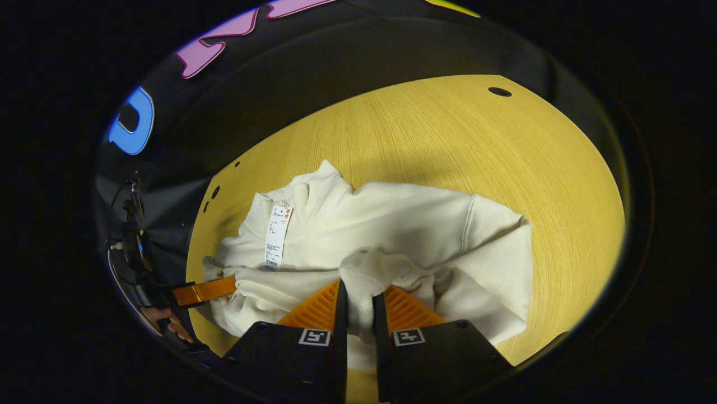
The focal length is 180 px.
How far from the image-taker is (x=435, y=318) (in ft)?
0.25

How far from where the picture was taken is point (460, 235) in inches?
5.45

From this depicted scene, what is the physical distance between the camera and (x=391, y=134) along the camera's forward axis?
10.21 inches

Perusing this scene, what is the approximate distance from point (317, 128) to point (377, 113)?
0.441 feet

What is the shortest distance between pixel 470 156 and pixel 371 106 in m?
0.25

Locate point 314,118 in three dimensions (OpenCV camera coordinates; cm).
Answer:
(-11.0, -24.3, 38.5)

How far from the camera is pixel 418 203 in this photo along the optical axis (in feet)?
0.57

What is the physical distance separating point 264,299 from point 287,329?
0.11m

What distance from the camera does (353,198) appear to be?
8.04 inches

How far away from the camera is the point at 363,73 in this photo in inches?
12.34

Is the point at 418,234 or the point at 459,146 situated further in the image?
the point at 459,146

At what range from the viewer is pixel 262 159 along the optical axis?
39.1cm

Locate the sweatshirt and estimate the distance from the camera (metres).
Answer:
(403,218), 0.174 metres

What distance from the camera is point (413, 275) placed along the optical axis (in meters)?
0.13

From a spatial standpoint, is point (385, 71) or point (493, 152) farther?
point (385, 71)

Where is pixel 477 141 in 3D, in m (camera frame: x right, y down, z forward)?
(0.163, -0.101, 0.194)

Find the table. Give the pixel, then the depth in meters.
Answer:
[476, 145], 0.192 meters

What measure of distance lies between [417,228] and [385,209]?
42mm

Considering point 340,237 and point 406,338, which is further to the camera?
point 340,237
